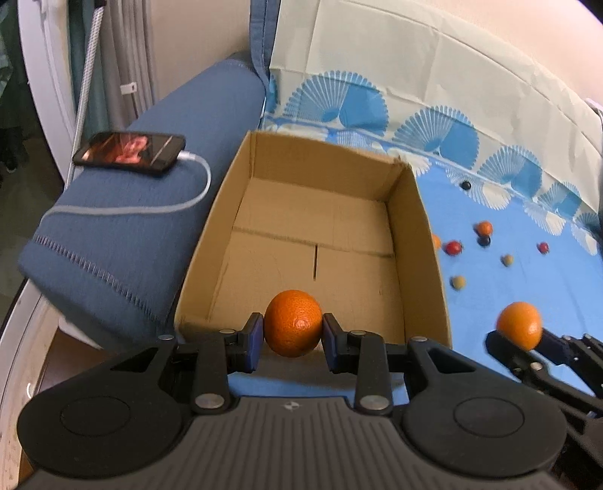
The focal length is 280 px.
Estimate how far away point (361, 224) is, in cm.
47.8
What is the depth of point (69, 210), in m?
0.238
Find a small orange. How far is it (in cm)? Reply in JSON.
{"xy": [294, 315], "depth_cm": 13.5}
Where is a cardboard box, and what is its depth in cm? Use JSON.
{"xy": [329, 222], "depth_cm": 47.3}
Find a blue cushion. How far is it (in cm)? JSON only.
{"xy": [114, 273], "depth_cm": 23.4}
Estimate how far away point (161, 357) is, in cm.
8.2
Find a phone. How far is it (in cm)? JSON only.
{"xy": [136, 152], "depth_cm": 30.2}
